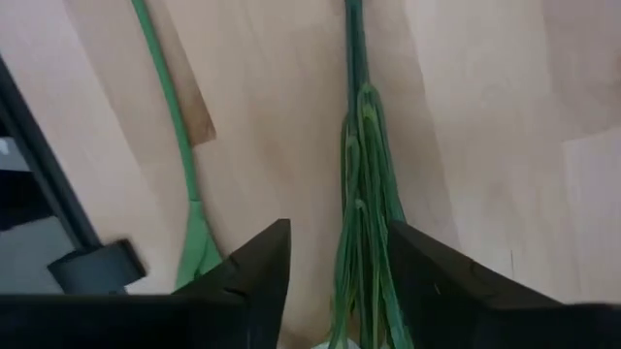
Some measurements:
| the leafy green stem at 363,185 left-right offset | right: 11 mm |
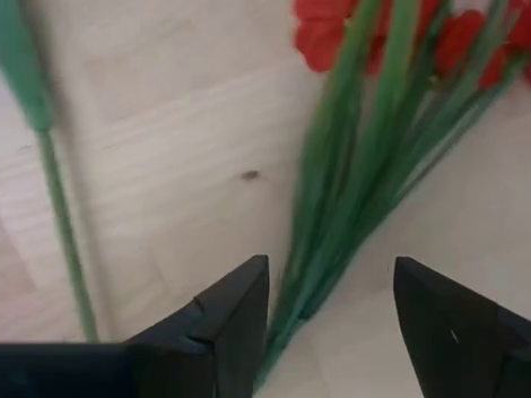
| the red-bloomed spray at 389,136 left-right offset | right: 20 mm |
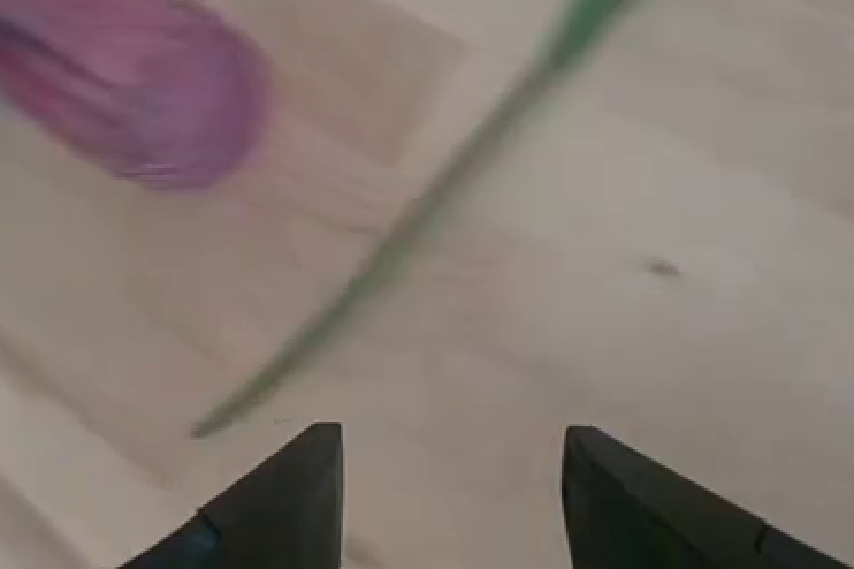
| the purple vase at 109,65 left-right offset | left: 95 mm |
